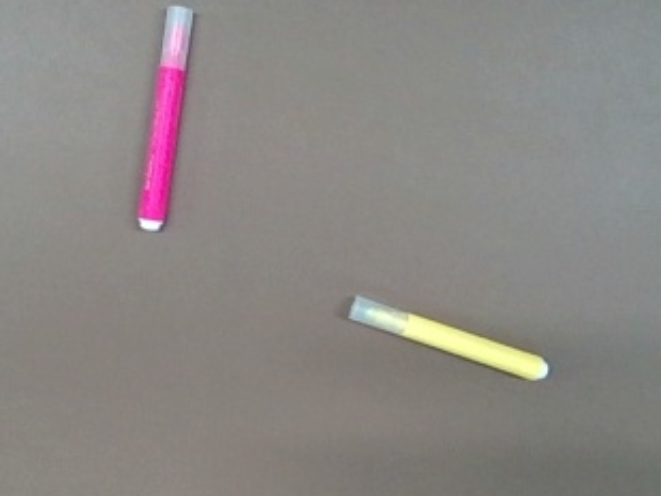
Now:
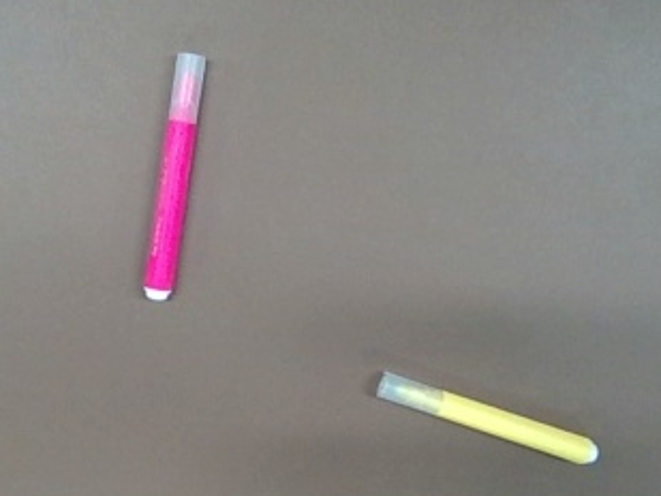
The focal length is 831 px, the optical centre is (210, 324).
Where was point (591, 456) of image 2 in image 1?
[542, 372]
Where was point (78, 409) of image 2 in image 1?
[78, 331]
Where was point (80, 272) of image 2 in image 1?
[80, 206]
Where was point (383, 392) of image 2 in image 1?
[354, 314]
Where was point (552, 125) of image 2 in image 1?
[504, 71]
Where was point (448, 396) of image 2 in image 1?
[412, 317]
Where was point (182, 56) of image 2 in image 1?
[172, 9]
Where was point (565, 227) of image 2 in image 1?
[517, 164]
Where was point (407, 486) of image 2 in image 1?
[377, 401]
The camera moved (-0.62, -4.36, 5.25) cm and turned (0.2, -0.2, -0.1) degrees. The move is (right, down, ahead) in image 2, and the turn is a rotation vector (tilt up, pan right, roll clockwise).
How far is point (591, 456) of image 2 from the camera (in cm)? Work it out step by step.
Same point in image 1: (542, 372)
Lens distortion: small
Without the rotation = (542, 372) rotated by (-0.2, 0.2, 0.1) degrees = (545, 376)
Parallax in y = 376 - 456 = -80 px
Pixels from centre = 376 - 324 = 52 px
Depth = (focal length · move down - pixels from centre · move ahead) / parallax = (831 · (-4.36) - 52 · 5.25) / (-80) = (-3623.16 - 273) / (-80) = -3896.16 / (-80) = 48.7 cm
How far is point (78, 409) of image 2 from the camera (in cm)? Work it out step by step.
Same point in image 1: (78, 331)
Lens distortion: small
Without the rotation = (78, 331) rotated by (-0.2, 0.2, 0.1) degrees = (81, 334)
Parallax in y = 334 - 409 = -75 px
Pixels from centre = 334 - 324 = 10 px
Depth = (focal length · move down - pixels from centre · move ahead) / parallax = (831 · (-4.36) - 10 · 5.25) / (-75) = (-3623.16 - 52.5) / (-75) = -3675.66 / (-75) = 49.0 cm
